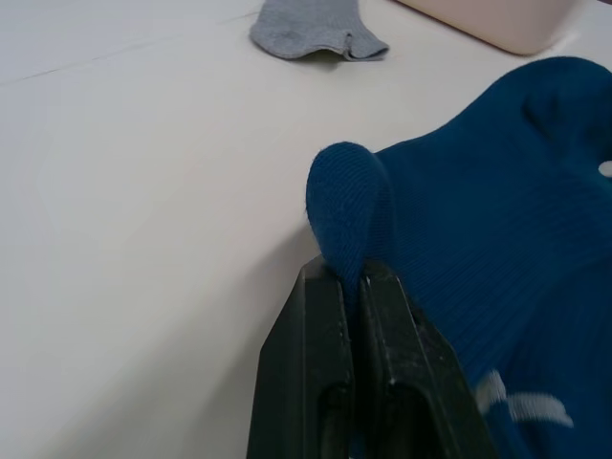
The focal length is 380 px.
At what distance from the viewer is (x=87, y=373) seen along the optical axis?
0.107 m

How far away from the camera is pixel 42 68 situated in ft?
0.654

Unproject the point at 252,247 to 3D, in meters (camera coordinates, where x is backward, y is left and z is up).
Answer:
(-0.145, 0.019, -0.007)

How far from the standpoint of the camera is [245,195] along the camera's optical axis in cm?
16.2

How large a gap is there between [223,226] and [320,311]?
0.092 metres

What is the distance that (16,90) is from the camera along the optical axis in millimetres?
183

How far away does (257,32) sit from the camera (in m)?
0.256

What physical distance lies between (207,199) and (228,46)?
14.2 cm

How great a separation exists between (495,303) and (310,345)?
0.064 meters

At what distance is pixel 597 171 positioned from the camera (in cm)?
14.4

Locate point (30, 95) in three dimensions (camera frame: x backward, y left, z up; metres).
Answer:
(-0.183, 0.132, 0.064)

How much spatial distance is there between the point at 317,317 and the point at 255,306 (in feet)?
0.218

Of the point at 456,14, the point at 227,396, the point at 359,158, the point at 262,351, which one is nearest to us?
the point at 262,351

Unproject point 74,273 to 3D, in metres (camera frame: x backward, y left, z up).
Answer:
(-0.127, 0.077, -0.015)

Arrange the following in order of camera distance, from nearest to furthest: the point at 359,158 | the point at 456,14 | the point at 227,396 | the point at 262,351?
the point at 262,351 < the point at 359,158 < the point at 227,396 < the point at 456,14

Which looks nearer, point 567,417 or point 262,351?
point 262,351

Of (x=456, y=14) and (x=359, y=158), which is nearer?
(x=359, y=158)

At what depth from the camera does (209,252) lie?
14.1cm

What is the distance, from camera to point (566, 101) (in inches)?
5.76

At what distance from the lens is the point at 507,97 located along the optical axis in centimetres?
15.6

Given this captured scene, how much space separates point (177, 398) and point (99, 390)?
0.021 meters

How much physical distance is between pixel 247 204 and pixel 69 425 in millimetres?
94

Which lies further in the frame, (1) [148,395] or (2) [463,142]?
(2) [463,142]
